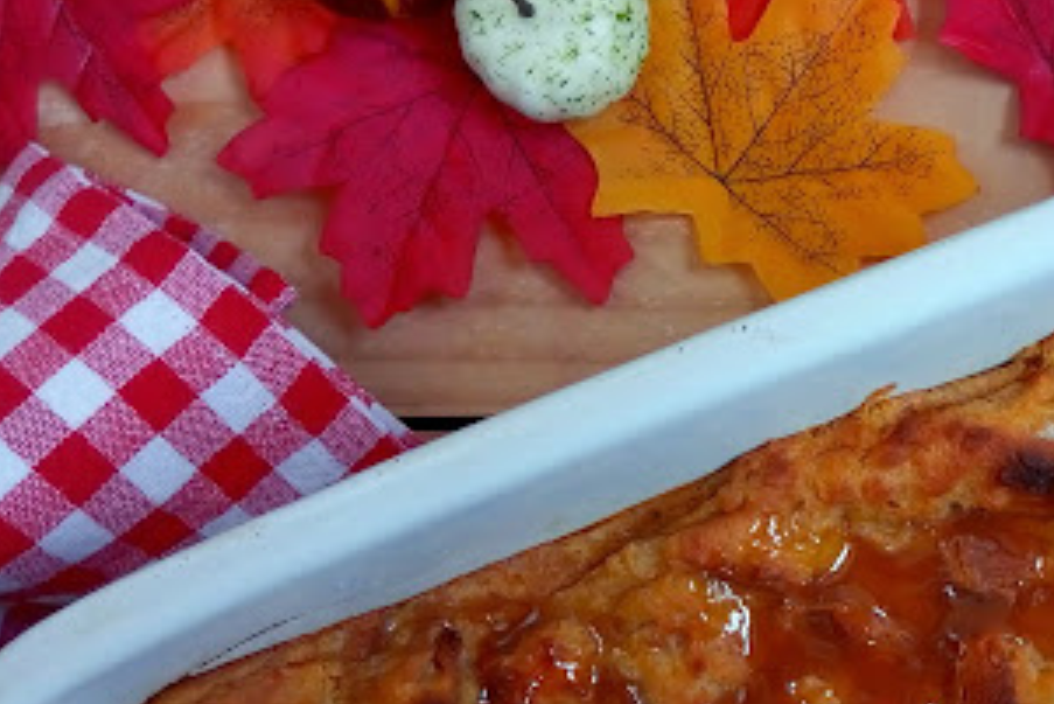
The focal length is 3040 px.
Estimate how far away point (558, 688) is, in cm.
54.0
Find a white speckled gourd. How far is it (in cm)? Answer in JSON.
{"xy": [558, 26], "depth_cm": 57.5}
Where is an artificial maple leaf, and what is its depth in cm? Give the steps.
Pixel: (421, 169)
Edge pixels: (260, 96), (628, 260)
Span in the image = sqrt((628 - 260)^2 + (260 - 96)^2) = 403 px
True span: about 7.9 cm
Distance from the camera = focal length * true span / span in the image = 3040 * 7.9 / 403 = 59.6 cm
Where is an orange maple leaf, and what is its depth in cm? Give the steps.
Pixel: (775, 131)
Edge pixels: (639, 78), (964, 197)
Span in the image = sqrt((964 - 639)^2 + (197 - 78)^2) = 346 px
True span: about 6.8 cm
Distance from the camera = focal length * true span / span in the image = 3040 * 6.8 / 346 = 59.7 cm
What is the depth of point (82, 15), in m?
0.60
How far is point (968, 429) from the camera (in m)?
0.54
